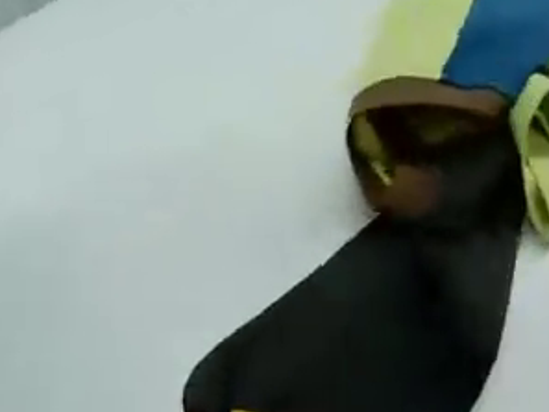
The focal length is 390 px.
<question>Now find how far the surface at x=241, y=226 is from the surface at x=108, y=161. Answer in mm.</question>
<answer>127 millimeters</answer>
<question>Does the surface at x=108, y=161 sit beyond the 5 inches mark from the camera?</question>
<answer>yes</answer>
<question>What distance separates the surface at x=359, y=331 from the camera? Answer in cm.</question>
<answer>14.1 centimeters</answer>
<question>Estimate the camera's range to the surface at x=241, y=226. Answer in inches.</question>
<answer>8.2 inches</answer>
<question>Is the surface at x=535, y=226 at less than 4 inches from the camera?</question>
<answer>no</answer>
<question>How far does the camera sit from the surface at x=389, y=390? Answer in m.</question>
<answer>0.127 meters</answer>
